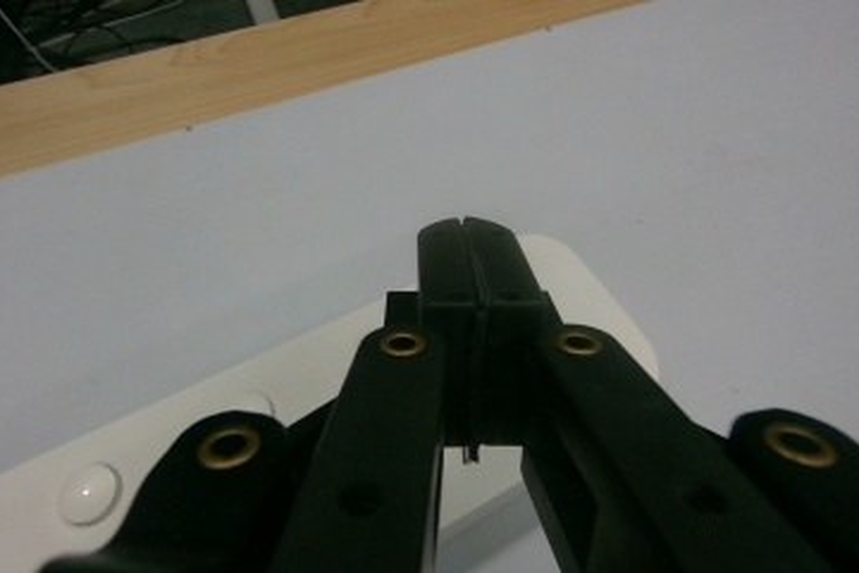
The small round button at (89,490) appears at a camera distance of 0.130 meters.
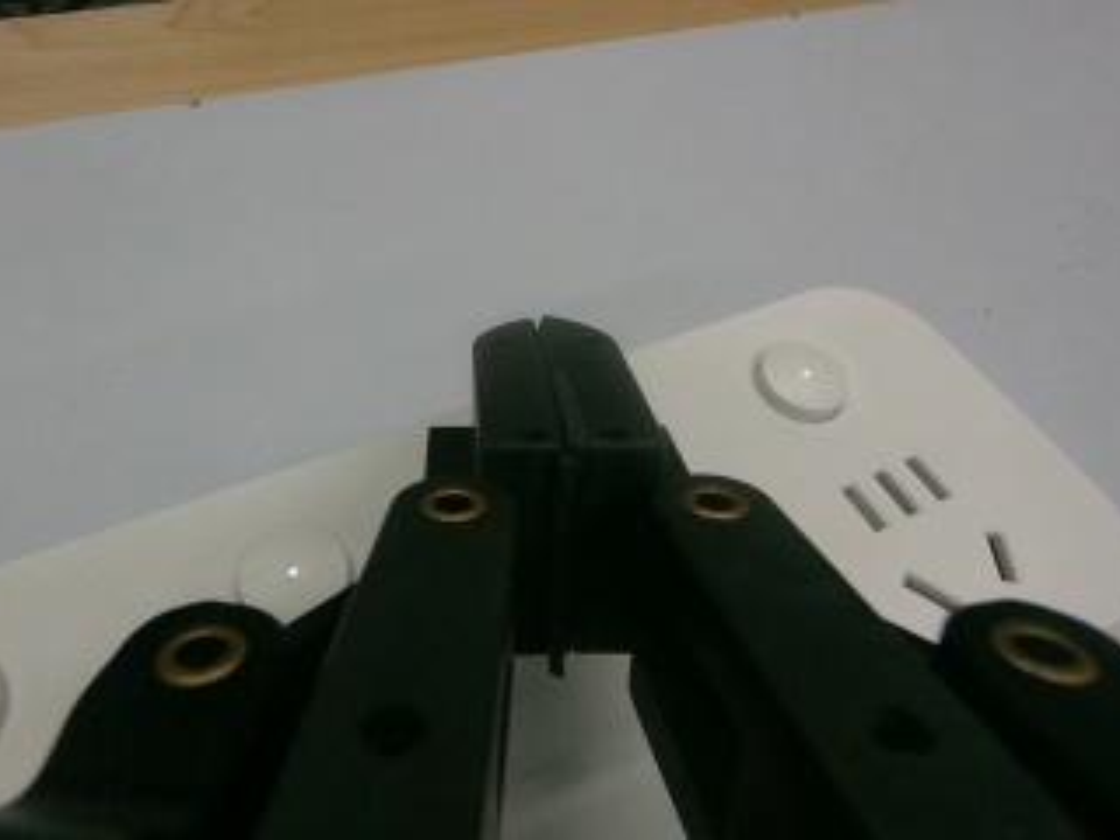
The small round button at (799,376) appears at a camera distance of 0.121 meters.
